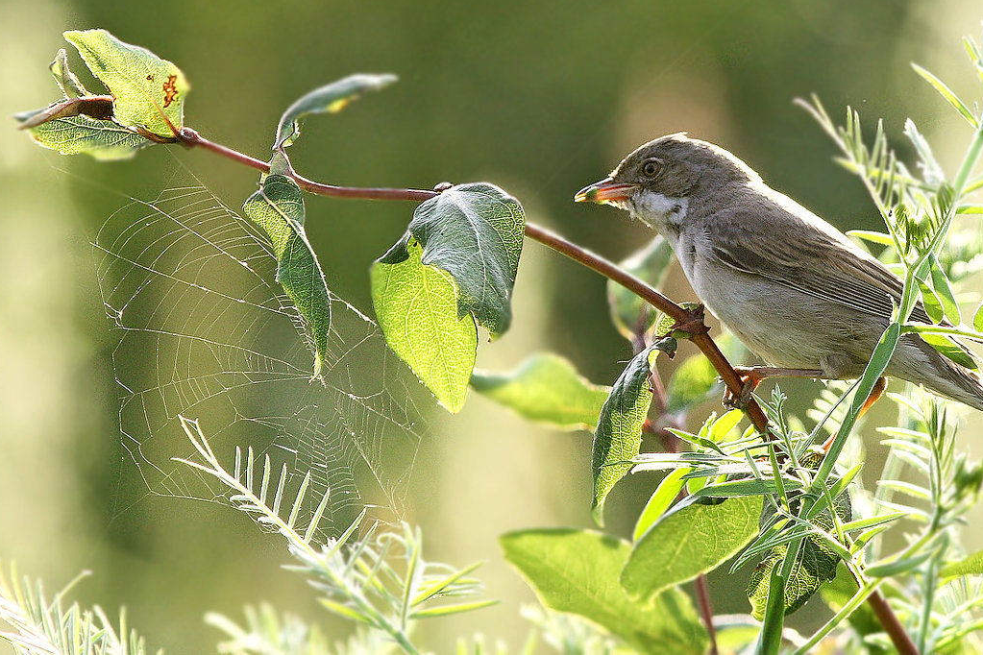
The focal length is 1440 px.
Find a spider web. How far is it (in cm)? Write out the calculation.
Pixel: (245, 360)
Edge pixels: (100, 232), (404, 495)
Apparent span = √((404 − 100)² + (495 − 232)²) = 402 px
Physical span ≈ 8.6 cm
Distance = focal length × physical span / apparent span = 1440 × 8.6 / 402 = 30.8 cm
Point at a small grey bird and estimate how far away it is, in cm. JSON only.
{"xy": [782, 273], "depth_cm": 33.7}
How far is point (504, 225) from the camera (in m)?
0.176
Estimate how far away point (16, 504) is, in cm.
32.8
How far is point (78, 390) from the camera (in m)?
0.343
